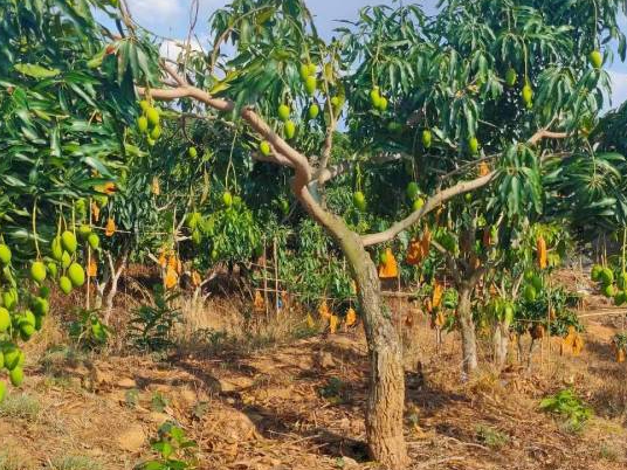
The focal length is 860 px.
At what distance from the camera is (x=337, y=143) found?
8361 mm

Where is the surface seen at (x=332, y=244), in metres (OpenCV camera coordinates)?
(0.27, 0.14, 11.91)

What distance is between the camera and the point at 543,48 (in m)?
5.14

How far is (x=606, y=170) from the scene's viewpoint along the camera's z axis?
4590 mm

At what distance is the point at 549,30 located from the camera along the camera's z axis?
17.4ft

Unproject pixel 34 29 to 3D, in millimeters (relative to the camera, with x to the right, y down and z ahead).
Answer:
(-1215, -894, 3716)

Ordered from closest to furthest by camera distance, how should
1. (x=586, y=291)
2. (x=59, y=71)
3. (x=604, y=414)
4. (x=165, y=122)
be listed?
(x=59, y=71) < (x=165, y=122) < (x=604, y=414) < (x=586, y=291)

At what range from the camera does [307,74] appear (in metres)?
4.30

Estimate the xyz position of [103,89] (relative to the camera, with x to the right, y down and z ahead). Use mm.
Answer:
(-934, -648, 3800)

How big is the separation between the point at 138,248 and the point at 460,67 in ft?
22.3

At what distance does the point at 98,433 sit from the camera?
5370mm

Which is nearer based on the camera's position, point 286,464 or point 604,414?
point 286,464

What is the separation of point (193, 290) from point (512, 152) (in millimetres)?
7713

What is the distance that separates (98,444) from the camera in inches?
206

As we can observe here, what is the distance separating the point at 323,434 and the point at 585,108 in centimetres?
263

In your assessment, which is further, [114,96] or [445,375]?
[445,375]

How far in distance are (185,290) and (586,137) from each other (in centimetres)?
807

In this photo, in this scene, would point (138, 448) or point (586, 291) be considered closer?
point (138, 448)

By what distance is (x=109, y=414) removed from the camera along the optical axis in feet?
18.5

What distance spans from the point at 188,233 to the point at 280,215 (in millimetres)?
2529

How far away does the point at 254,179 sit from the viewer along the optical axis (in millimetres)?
5967

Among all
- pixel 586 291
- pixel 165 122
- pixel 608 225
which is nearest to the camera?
pixel 608 225

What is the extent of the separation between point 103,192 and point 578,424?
4200 mm
